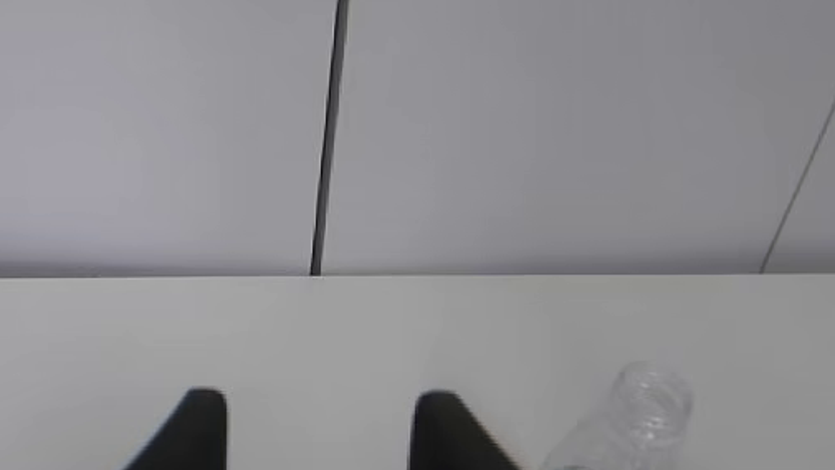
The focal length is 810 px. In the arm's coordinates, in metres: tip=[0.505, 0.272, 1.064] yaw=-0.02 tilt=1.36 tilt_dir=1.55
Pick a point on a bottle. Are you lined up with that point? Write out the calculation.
Bottle: pixel (619, 464)
Where the gripper would land if lowered straight down: below the image
Gap right in the image ≈ 0.127 m
Gap up in the image ≈ 0.143 m
Image right, in the arm's axes = (cos(yaw), sin(yaw)) = (cos(-0.02), sin(-0.02)) = (1.000, -0.020)
Image up, in the arm's axes = (-sin(yaw), cos(yaw)) = (0.020, 1.000)
Move = gap right * image right + gap up * image up = 0.127 * (1.000, -0.020) + 0.143 * (0.020, 1.000) = (0.130, 0.140) m
Goal = tip + move = (0.505, 0.272) + (0.130, 0.140) = (0.635, 0.412) m
Length of the move = sqrt(0.130^2 + 0.140^2) = 0.191 m
Lined up (within 0.02 m)? 0.191 >= 0.02, so no
